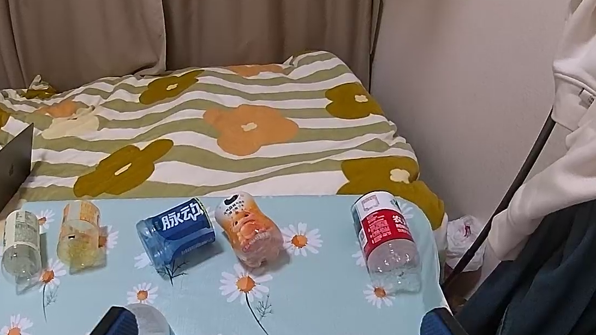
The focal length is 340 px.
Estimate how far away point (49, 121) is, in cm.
102.7
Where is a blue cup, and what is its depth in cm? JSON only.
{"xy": [178, 231], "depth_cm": 38.5}
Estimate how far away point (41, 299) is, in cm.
36.2
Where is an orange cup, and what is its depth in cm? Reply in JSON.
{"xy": [251, 234], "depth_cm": 38.1}
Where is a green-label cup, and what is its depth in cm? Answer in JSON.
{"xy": [22, 242], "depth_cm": 36.0}
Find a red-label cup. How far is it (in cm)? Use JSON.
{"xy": [383, 235], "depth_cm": 37.8}
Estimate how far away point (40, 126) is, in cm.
100.1
